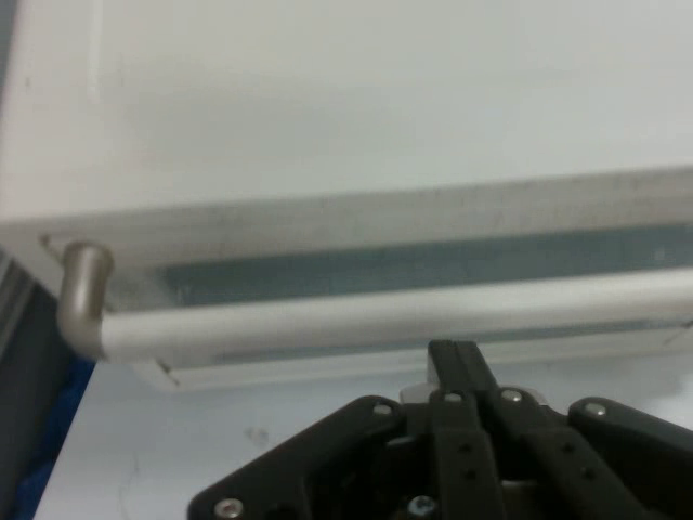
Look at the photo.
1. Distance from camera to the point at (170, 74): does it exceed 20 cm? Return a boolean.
True
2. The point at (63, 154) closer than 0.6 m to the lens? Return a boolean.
True
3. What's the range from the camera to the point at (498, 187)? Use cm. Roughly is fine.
29
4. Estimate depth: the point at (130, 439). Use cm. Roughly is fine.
54
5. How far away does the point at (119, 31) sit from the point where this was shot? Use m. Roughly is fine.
0.32
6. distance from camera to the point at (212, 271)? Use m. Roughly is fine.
0.35
